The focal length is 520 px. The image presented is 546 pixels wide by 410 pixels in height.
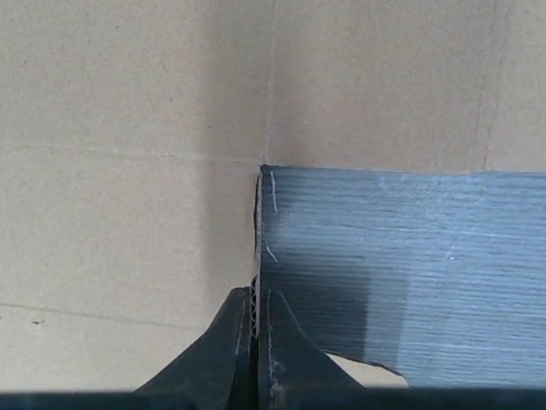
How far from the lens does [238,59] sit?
0.601 ft

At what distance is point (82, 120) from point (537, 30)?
16.2 cm

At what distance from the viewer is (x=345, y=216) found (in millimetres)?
201

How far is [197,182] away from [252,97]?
3.8 centimetres

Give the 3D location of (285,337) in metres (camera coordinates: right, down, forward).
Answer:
(0.002, 0.027, 0.102)

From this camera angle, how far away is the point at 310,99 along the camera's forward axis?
0.185 metres

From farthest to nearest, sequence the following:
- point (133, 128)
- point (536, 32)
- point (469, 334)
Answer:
point (469, 334) → point (133, 128) → point (536, 32)

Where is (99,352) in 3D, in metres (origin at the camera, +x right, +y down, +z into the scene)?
(-0.079, 0.067, 0.229)

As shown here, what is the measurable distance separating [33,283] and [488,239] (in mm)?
191

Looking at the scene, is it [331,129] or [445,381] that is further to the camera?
[445,381]

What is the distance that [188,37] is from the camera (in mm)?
182

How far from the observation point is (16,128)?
199 mm

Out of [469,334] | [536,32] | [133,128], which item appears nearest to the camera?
[536,32]

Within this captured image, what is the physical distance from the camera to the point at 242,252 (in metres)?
0.206

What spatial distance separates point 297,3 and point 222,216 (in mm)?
81

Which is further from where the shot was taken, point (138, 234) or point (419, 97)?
point (138, 234)

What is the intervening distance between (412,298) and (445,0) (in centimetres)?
11.2

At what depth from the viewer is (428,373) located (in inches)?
8.87

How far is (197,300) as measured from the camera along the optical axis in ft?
0.702

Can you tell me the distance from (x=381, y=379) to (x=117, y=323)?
0.393 feet

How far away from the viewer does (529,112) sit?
181 millimetres

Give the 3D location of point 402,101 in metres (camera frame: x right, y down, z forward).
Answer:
(0.045, -0.036, 0.182)
